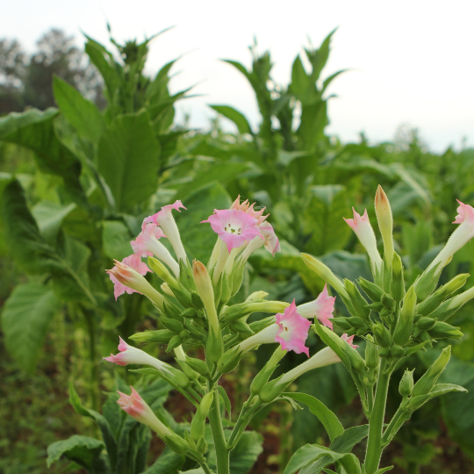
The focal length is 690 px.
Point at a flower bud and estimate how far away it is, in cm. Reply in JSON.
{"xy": [384, 224], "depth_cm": 39.2}
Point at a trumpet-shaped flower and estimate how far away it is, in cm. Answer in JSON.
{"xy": [315, 362], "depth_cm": 39.9}
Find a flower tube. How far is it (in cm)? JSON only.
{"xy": [169, 227], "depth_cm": 42.0}
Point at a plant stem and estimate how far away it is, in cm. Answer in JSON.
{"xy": [219, 438], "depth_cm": 38.2}
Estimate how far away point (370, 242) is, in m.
0.41
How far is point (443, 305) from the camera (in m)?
0.38
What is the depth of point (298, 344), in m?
0.35
